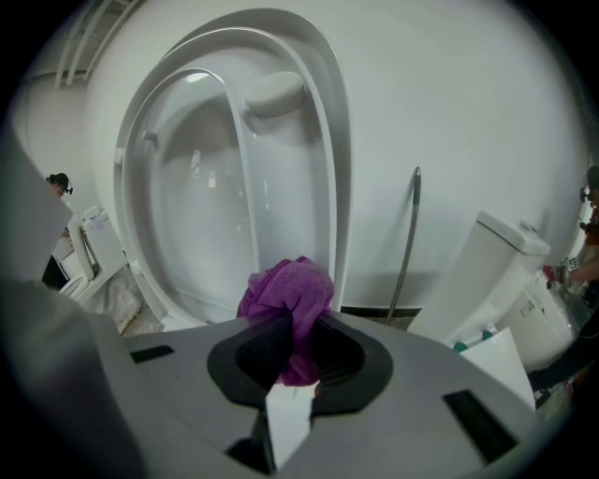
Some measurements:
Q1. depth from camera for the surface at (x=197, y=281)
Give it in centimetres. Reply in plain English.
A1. Measured from the camera, the surface at (x=197, y=281) is 24.4 centimetres away.

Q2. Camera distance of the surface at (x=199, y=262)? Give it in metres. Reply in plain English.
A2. The surface at (x=199, y=262) is at a depth of 0.223 metres.

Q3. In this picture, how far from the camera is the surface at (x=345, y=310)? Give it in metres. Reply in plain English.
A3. Measured from the camera, the surface at (x=345, y=310) is 0.755 metres away.

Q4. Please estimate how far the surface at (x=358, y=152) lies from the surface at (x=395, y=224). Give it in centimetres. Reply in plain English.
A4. Going straight from the surface at (x=358, y=152) to the surface at (x=395, y=224) covers 27.7 centimetres.

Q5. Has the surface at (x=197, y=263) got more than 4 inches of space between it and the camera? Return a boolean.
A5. True

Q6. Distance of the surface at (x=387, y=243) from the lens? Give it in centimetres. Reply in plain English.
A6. From where the picture was taken, the surface at (x=387, y=243) is about 49.8 centimetres away.

